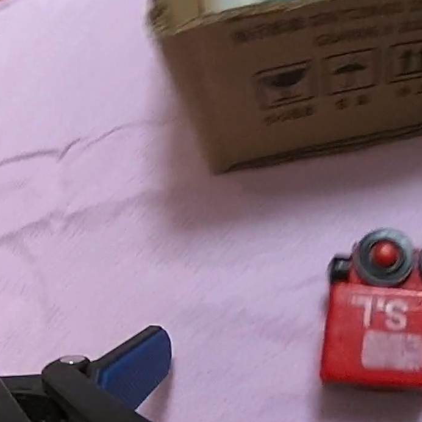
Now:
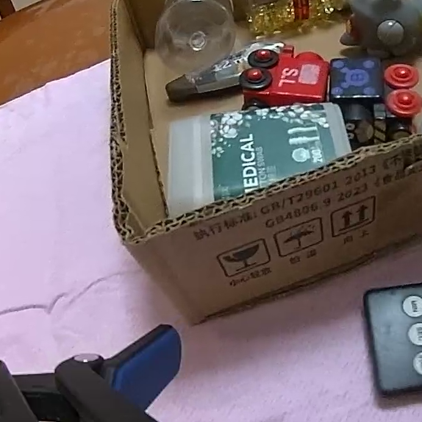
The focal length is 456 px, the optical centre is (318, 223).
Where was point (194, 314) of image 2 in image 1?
[219, 160]
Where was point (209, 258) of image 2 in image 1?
[246, 75]
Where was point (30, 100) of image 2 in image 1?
out of view
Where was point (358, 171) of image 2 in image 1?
out of view
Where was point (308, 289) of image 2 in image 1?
[352, 151]
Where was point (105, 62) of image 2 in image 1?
out of view
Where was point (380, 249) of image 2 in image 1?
out of view
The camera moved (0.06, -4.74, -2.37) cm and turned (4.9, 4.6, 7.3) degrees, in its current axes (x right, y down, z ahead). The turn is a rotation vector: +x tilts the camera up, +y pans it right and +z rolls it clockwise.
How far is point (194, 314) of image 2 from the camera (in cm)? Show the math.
Same point in image 1: (219, 160)
Lens distortion: too large to triangulate
Estimated depth ≈ 20.3 cm
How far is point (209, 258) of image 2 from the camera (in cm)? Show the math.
Same point in image 1: (246, 75)
Lens distortion: too large to triangulate
Estimated depth ≈ 17.3 cm
